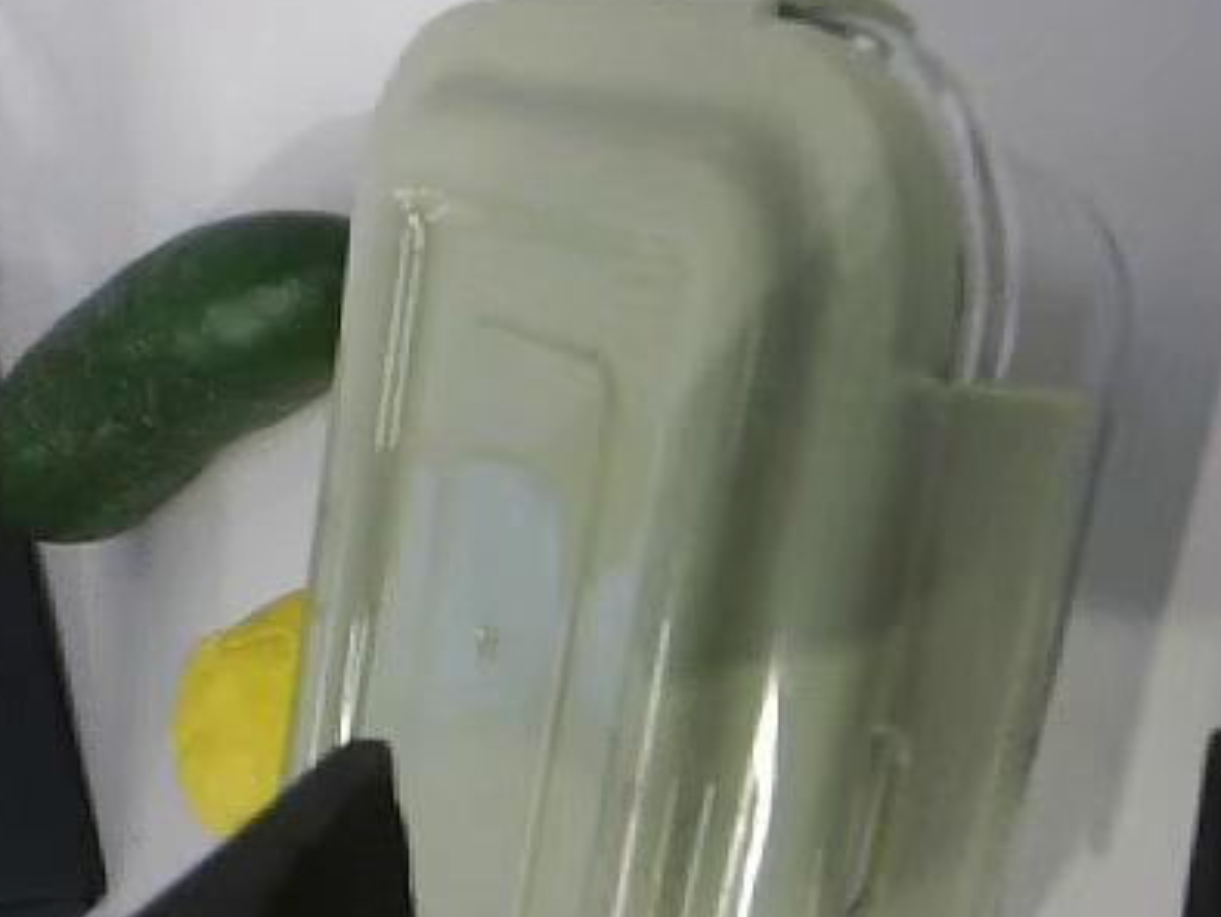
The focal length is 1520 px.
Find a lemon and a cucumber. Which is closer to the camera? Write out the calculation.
Lemon: at (233, 692), depth ≈ 25.1 cm
Cucumber: at (209, 342), depth ≈ 28.4 cm
Depths: 25.1 < 28.4
Closer: lemon
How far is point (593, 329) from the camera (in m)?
0.152
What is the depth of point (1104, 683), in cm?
17.8
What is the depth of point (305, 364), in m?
0.283
